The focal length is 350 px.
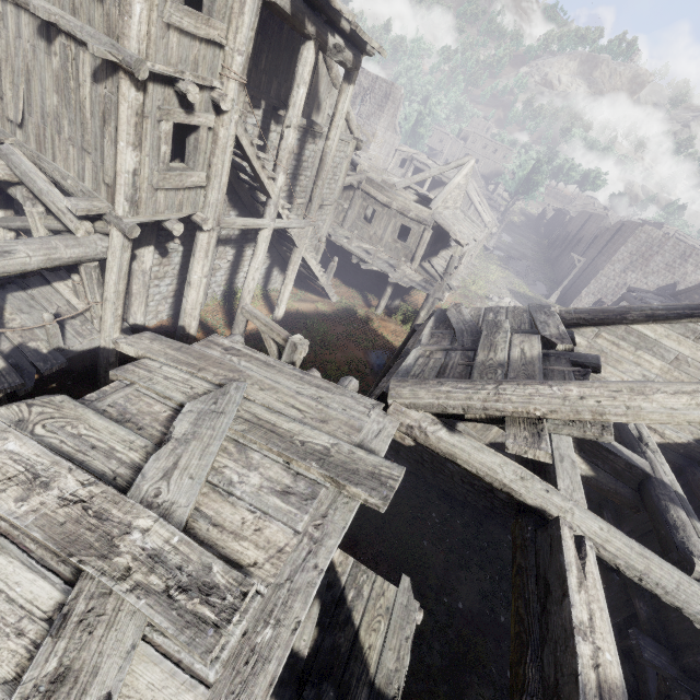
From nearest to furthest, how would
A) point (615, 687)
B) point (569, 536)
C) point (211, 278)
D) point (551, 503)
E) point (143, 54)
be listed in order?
point (615, 687)
point (569, 536)
point (551, 503)
point (143, 54)
point (211, 278)

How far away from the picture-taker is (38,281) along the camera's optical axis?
29.9ft

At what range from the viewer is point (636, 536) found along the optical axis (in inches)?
310

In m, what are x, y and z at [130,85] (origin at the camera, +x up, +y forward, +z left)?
(4.70, 6.23, 3.90)

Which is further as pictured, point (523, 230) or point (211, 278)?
point (523, 230)

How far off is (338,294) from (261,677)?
1911 cm

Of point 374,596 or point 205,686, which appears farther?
point 374,596

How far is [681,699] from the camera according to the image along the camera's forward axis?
5.70 m

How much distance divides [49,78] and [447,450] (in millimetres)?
10226

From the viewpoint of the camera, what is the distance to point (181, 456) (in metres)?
3.00

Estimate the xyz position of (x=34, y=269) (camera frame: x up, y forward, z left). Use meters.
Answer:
(1.58, 6.90, 6.22)

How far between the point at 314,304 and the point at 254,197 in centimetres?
633

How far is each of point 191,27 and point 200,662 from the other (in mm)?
9234

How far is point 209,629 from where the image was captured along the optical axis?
201 centimetres

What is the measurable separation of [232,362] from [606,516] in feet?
32.4

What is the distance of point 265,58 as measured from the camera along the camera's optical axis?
34.0 feet

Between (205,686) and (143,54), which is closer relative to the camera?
(205,686)

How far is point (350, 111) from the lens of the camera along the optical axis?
14805 mm

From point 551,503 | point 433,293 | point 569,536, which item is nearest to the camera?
point 569,536

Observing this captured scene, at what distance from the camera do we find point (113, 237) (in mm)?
7566

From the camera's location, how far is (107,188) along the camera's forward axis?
7.29 m

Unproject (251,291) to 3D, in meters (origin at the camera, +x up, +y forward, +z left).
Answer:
(2.07, 12.35, 3.49)

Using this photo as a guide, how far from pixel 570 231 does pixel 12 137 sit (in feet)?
203
